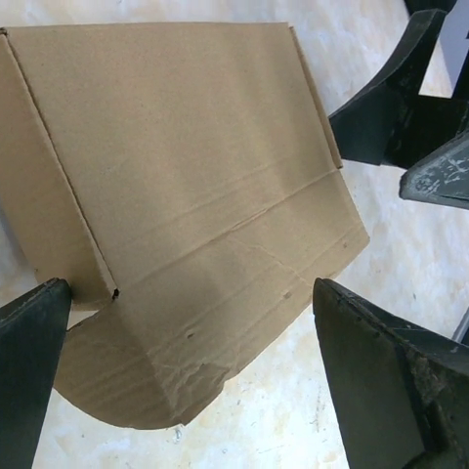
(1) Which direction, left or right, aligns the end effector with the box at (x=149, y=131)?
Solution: left
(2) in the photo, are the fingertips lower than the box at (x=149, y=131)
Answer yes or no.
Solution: Yes.
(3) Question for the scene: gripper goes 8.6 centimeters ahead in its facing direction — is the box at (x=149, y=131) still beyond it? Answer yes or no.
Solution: No.
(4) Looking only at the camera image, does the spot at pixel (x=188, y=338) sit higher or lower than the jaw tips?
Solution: Lower.
